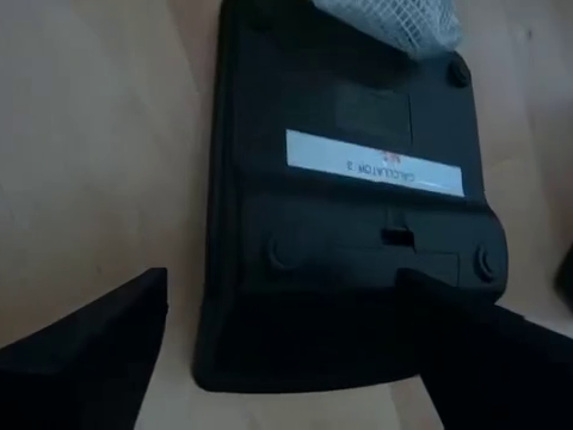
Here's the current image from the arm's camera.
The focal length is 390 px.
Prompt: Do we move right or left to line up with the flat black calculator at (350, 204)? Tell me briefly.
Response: Looks like right.

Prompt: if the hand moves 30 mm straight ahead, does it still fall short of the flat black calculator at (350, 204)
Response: No.

